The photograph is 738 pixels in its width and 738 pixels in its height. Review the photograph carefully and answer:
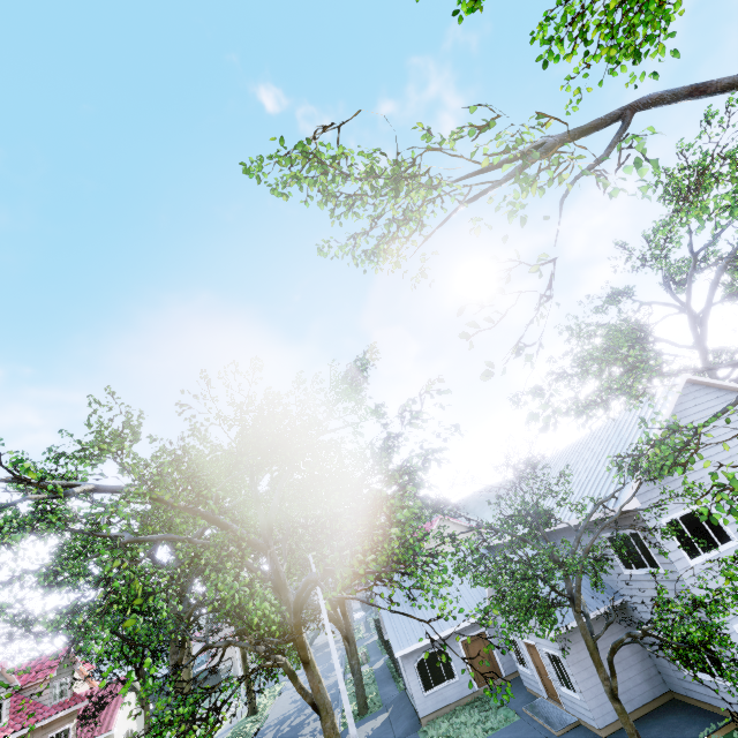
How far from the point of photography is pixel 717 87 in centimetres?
526

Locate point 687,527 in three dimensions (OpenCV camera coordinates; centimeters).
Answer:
(1033, 514, 1195)

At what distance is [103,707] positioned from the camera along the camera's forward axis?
83.9 feet

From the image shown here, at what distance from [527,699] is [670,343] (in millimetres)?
28022

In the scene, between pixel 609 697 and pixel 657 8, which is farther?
pixel 609 697

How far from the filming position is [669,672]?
12648 mm

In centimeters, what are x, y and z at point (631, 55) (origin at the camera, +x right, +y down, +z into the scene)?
(432, -516, 608)

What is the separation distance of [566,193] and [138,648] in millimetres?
19109

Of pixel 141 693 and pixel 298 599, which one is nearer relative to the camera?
pixel 298 599

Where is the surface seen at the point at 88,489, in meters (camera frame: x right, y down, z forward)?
(-6.16, 2.65, 8.10)

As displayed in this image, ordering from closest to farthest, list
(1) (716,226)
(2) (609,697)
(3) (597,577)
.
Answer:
(1) (716,226), (2) (609,697), (3) (597,577)

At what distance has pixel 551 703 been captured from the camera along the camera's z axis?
49.6 ft

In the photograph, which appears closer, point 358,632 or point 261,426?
point 261,426

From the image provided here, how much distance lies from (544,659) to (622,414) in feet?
36.1

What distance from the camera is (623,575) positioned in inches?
532

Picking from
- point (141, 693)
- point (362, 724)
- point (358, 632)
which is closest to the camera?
point (141, 693)

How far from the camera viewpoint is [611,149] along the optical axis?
5707mm

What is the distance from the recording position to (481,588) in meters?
21.7

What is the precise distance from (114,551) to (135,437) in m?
33.9

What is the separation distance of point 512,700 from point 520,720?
2.08 m

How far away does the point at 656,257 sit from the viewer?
29234mm

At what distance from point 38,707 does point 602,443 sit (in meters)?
33.6

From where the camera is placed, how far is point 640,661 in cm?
1320
